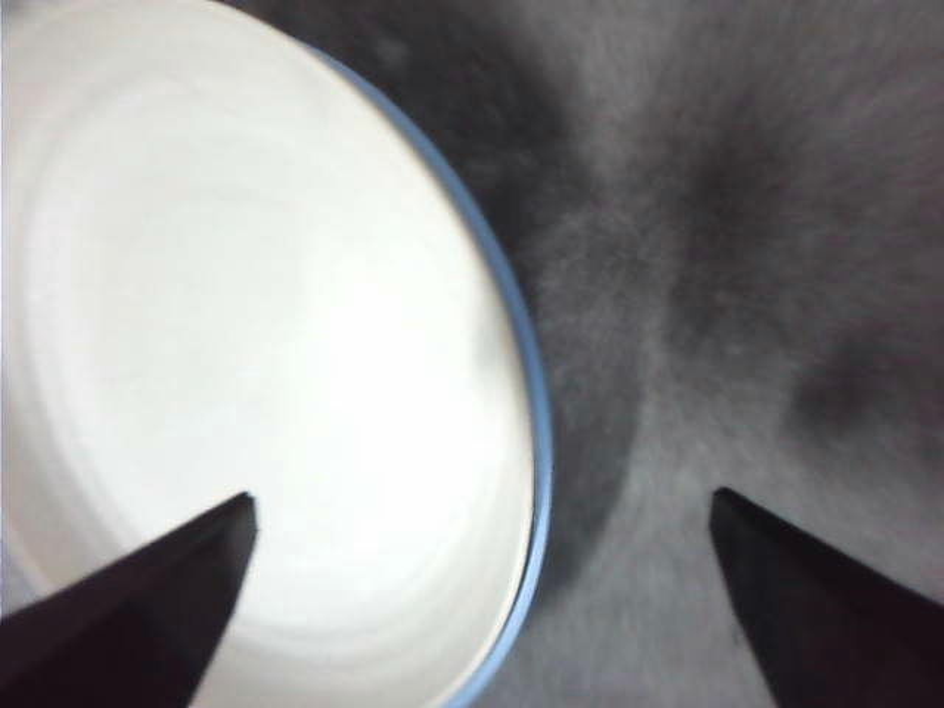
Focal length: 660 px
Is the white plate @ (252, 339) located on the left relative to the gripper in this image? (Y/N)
Y.
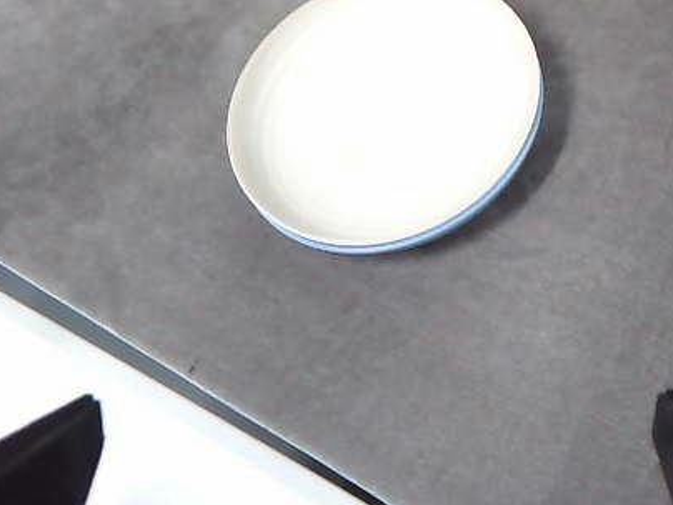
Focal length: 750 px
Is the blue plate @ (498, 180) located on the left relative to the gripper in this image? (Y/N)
N.
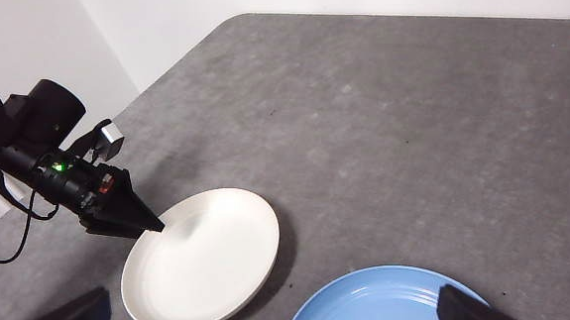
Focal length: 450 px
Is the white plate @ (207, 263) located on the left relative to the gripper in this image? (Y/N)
Y.
